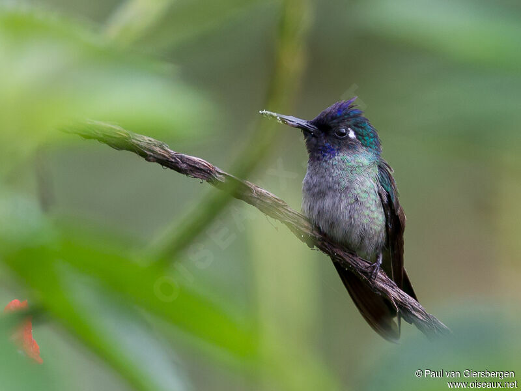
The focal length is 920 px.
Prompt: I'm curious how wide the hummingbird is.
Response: About 2.4 cm.

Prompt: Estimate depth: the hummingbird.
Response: About 24.3 cm.

